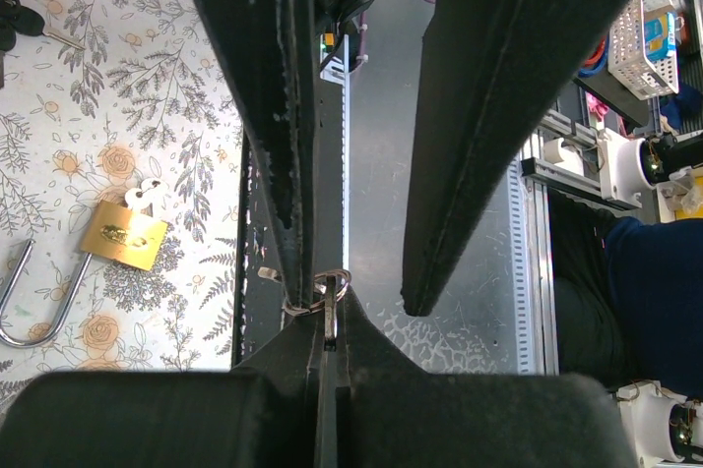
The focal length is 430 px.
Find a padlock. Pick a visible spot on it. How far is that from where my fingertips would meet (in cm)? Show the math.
Where the fingertips would meet: pixel (332, 289), depth ≈ 14.9 cm
Padlock: pixel (126, 234), depth ≈ 35.3 cm
Ahead = object depth - fingertip depth = 35.3 - 14.9 = 20.4 cm
Right of the fingertips ≈ -17.6 cm
Down from the fingertips ≈ -2.0 cm
Distance = sqrt(ahead^2 + right^2 + down^2) = sqrt(20.4^2 + (-17.6)^2 + (-2.0)^2) = 27.0 cm
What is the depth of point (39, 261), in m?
0.330
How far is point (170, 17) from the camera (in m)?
0.417
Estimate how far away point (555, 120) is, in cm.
79.6
